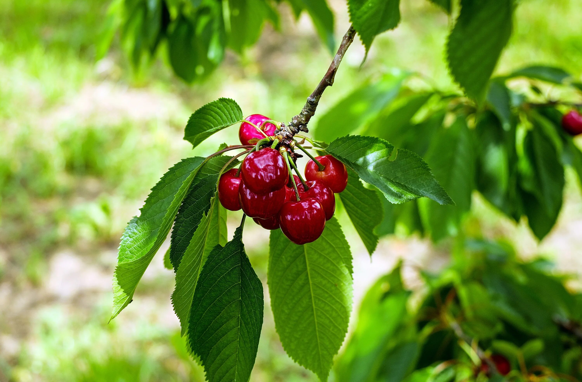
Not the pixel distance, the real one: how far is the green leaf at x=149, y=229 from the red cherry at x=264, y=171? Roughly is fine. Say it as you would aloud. Seven centimetres.
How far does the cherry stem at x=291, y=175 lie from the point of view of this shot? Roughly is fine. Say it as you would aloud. Thirty-five centimetres.
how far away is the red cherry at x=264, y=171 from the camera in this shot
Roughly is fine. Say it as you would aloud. Thirty-one centimetres.
